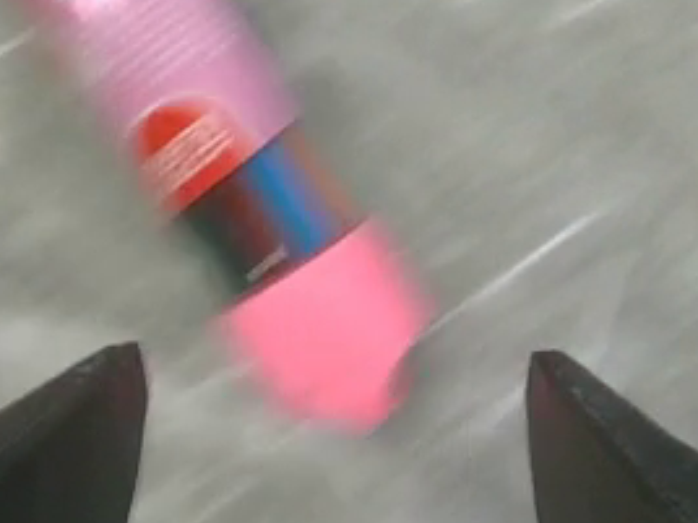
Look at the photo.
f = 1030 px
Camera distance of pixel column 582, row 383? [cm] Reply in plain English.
Pixel column 582, row 383 has a depth from the camera of 12.7 cm.
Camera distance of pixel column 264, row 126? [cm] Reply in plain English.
Pixel column 264, row 126 has a depth from the camera of 22.5 cm.
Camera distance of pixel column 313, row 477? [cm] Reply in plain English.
Pixel column 313, row 477 has a depth from the camera of 26.0 cm.
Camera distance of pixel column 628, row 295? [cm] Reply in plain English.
Pixel column 628, row 295 has a depth from the camera of 27.9 cm.
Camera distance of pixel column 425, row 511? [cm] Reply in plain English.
Pixel column 425, row 511 has a depth from the camera of 26.5 cm.
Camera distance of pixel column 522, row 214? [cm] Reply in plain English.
Pixel column 522, row 214 has a depth from the camera of 27.4 cm.
